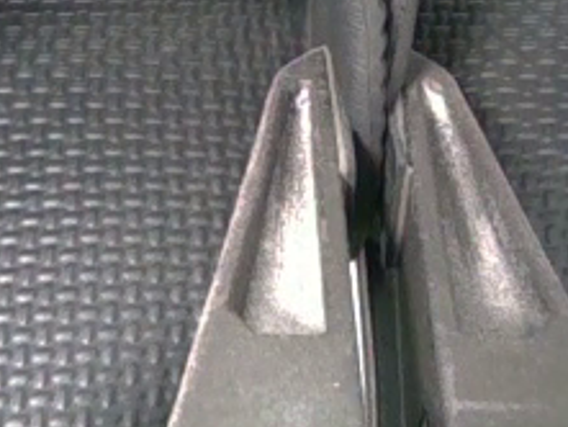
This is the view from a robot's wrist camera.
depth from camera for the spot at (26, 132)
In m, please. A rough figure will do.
0.14m.
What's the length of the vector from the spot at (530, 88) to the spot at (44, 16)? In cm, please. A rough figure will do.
9cm.
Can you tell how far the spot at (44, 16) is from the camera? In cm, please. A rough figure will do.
15cm.
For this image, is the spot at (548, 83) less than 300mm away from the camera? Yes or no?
Yes.
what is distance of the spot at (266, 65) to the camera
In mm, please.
150mm.
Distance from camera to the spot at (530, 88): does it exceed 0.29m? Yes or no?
No.
